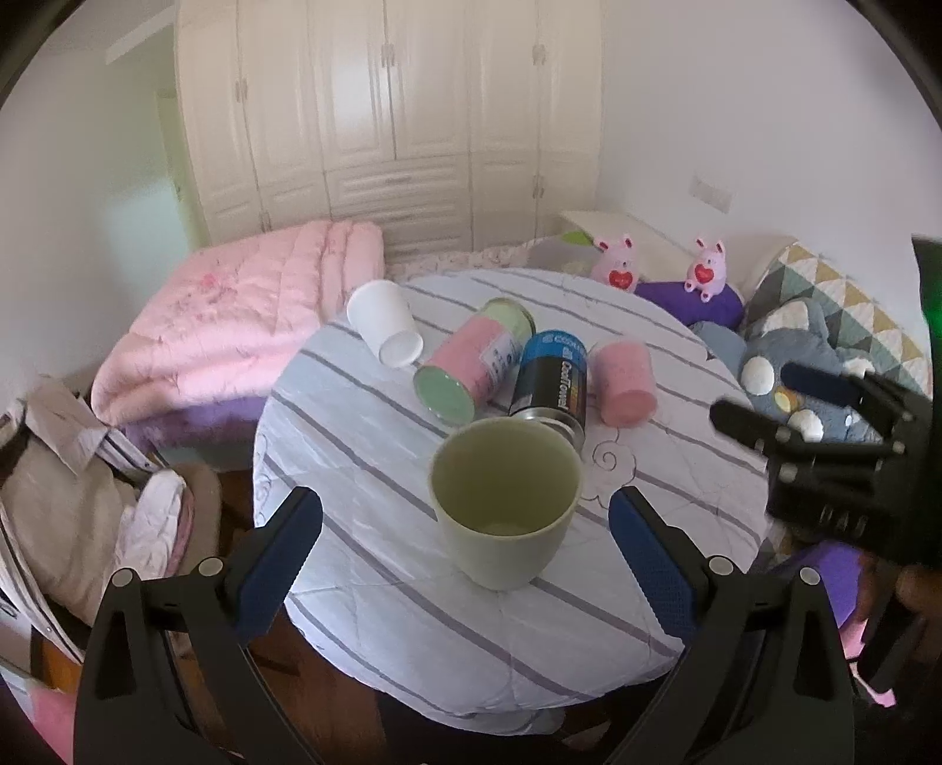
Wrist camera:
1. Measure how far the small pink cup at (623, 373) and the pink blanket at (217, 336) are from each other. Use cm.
Looks like 89.8 cm.
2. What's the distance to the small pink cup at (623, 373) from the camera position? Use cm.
30.0 cm from the camera.
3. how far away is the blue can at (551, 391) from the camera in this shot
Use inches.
The camera is 10.7 in from the blue can at (551, 391).
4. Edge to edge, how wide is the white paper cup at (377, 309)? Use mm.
It's about 59 mm across.
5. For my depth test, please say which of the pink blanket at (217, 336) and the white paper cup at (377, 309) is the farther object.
It would be the pink blanket.
